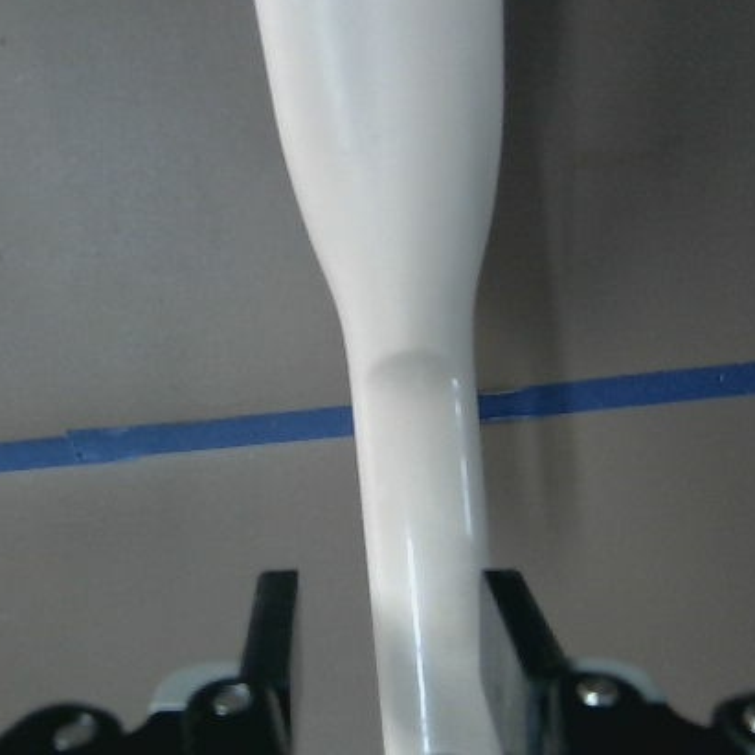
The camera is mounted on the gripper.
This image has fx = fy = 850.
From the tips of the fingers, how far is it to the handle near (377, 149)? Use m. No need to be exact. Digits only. 0.09
